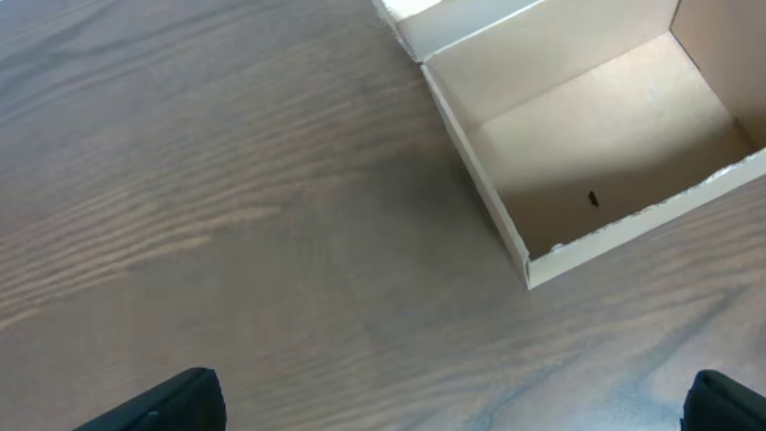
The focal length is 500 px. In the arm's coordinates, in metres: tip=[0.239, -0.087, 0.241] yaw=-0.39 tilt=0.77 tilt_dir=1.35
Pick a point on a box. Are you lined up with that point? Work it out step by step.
Box: at (638, 81)
Going straight down, the gripper lands at: (504, 383)
Offset right in the image: about 0.107 m
Offset up in the image: about 0.217 m
Image right, in the arm's axes = (cos(yaw), sin(yaw)) = (cos(-0.39), sin(-0.39)) = (0.925, -0.380)
Image up, in the arm's axes = (-sin(yaw), cos(yaw)) = (0.380, 0.925)
Move = offset right * image right + offset up * image up = 0.107 * (0.925, -0.380) + 0.217 * (0.380, 0.925) = (0.181, 0.160) m
New position = tip + move = (0.239, -0.087) + (0.181, 0.160) = (0.420, 0.073) m
Length of the move = sqrt(0.181^2 + 0.160^2) = 0.242 m
Lined up (within 0.02 m)? 0.242 >= 0.02, so no
